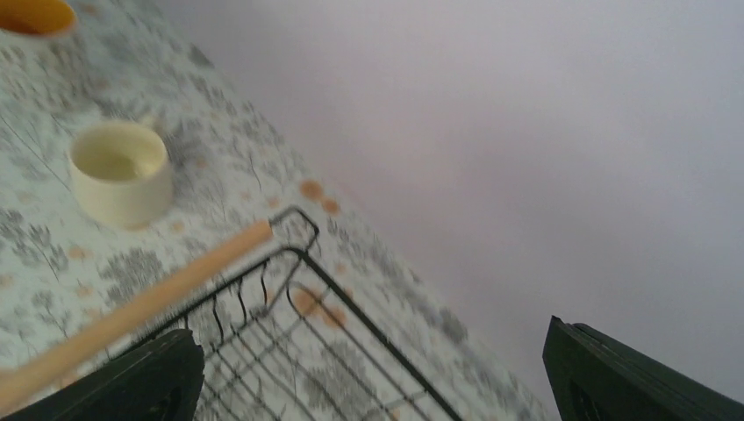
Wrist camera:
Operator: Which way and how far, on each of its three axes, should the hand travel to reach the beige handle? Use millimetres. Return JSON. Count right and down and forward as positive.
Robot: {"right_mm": -181, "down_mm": 94, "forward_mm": 79}
